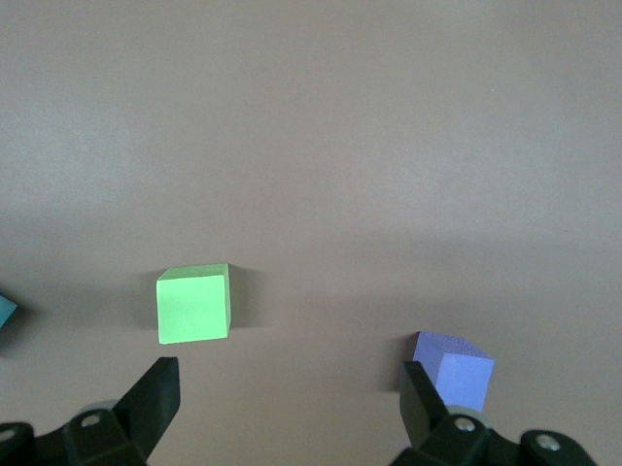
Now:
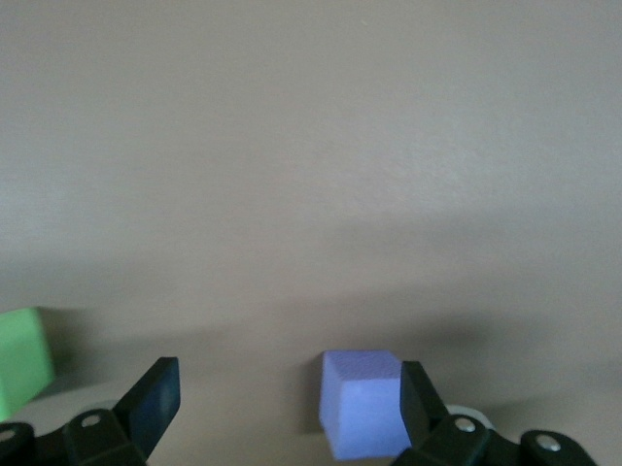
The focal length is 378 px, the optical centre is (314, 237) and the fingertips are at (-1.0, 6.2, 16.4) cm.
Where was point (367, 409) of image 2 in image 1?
[457, 375]
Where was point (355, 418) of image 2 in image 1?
[448, 380]
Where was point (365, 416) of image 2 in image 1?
[455, 379]
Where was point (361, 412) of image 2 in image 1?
[452, 376]
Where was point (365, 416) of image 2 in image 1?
[455, 380]
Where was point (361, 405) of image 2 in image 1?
[453, 371]
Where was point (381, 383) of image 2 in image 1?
[469, 359]
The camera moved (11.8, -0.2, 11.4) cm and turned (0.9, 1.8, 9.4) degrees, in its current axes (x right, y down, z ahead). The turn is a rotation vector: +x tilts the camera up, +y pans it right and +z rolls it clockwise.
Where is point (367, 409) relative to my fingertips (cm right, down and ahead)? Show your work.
Match in image 1: (457, 375)
Lens distortion: small
With the camera's turn undone = (457, 375) rotated by (-0.9, -1.8, -9.4) degrees = (465, 356)
Shift in x = 465 - 367 = 98 px
Pixels from centre = 465 - 314 = 151 px
Depth = (focal length * move right - pixels from centre * move ahead) / shift = (378 * 11.8 - 151 * 11.4) / 98 = (4460.4 - 1721.4) / 98 = 2739 / 98 = 27.9 cm
Right of the camera ~ 4.0 cm
Down from the camera ~ 12.9 cm
From the fingertips = (right, down, depth) - fingertips = (4.0, 12.9, 27.9) - (-1.0, 6.2, 16.4) = (5.0, 6.7, 11.5) cm
Between the fingers? no
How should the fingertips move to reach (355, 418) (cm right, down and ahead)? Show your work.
Match in image 1: (448, 380)
Lens distortion: small
With the camera's turn undone = (448, 380) rotated by (-0.9, -1.8, -9.4) degrees = (457, 362)
Shift in x = 457 - 355 = 102 px
Pixels from centre = 457 - 314 = 143 px
Depth = (focal length * move right - pixels from centre * move ahead) / shift = (378 * 11.8 - 143 * 11.4) / 102 = (4460.4 - 1630.2) / 102 = 2830.2 / 102 = 27.7 cm
Right of the camera = (x - centre x) * depth / focal length = (355 - 314) * 27.7 / 378 = 3.0 cm
Down from the camera = (y - centre y) * depth / focal length = (418 - 237) * 27.7 / 378 = 13.3 cm
From the fingertips = (right, down, depth) - fingertips = (3.0, 13.3, 27.7) - (-1.0, 6.2, 16.4) = (4.0, 7.1, 11.3) cm
Between the fingers? no
